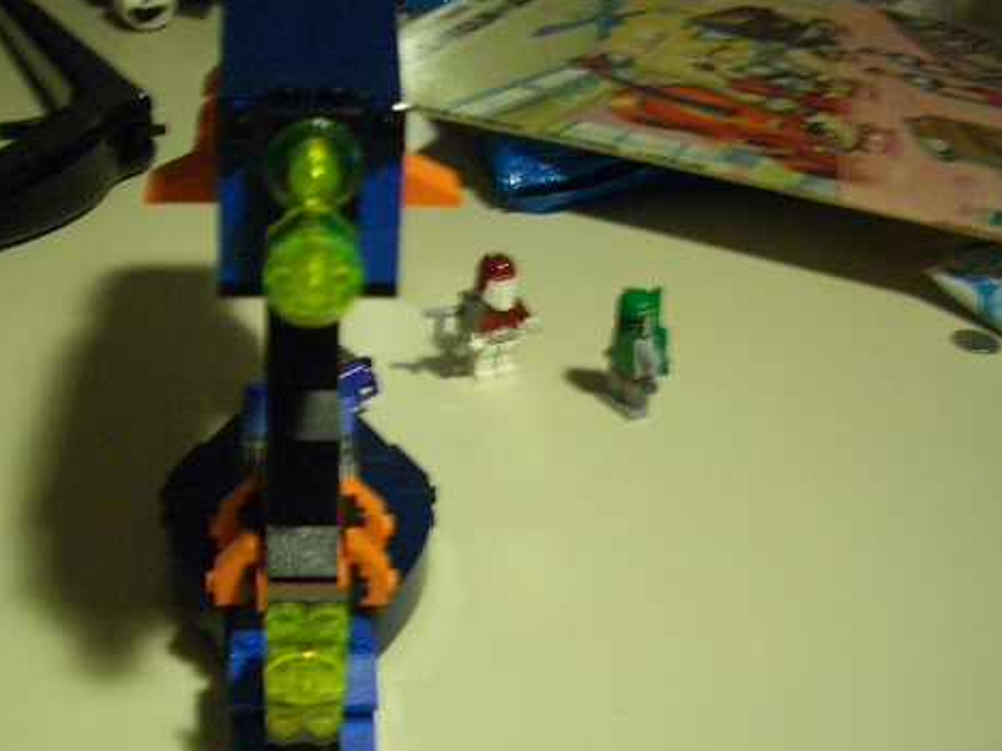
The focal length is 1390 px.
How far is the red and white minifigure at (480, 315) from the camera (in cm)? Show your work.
Endpoints: (476, 267), (516, 365)
True size ≈ 3.5 cm
Apparent size = √((516 - 476)² + (365 - 267)²) = 106 px
Distance from the camera = focal length × true size / apparent size = 1390 × 3.5 / 106 = 45.9 cm
